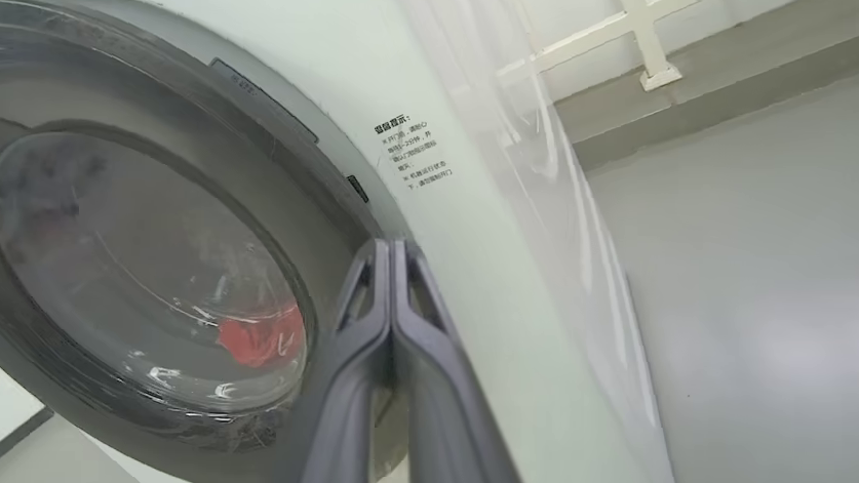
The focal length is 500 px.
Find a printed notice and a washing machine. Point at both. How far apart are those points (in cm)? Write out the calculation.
Printed notice: pixel (408, 141), depth ≈ 30.0 cm
Washing machine: pixel (130, 77), depth ≈ 26.2 cm
Difference across the image ≈ 15.1 cm
Depth difference = 30.0 − 26.2 = 3.8 cm
Straight-line distance = √(difference across the image² + depth difference²) = √(15.1² + 3.8²) = 15.6 cm
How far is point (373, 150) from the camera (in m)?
0.308
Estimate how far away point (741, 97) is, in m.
0.981
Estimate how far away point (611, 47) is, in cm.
120.7
